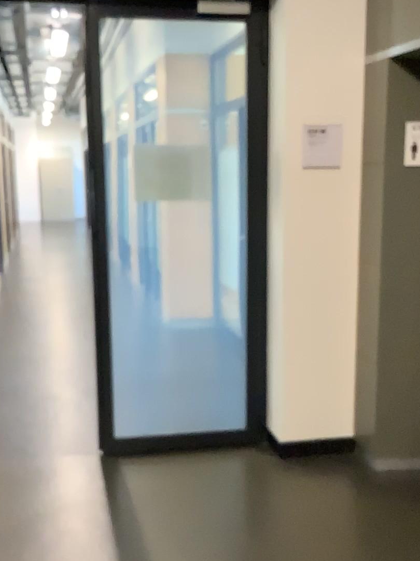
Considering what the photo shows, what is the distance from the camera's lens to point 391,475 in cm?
428

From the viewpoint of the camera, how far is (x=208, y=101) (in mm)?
4560

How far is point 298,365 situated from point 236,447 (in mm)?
658

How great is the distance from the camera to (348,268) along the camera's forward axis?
4478 millimetres

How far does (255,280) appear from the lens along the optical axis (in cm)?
469

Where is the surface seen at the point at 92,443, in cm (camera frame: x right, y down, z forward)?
(-69, 95, 487)

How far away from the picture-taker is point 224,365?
478cm

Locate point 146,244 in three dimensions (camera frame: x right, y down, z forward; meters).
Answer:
(-0.34, -0.19, 4.61)

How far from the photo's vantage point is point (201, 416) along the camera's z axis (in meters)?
4.82

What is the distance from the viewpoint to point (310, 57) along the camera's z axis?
4.31 m

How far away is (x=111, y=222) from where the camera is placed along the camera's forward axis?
15.3 ft

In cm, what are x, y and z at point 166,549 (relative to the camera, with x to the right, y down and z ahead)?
(-18, 113, 348)

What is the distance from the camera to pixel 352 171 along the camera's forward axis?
443 cm

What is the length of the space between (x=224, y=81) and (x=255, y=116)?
269 millimetres
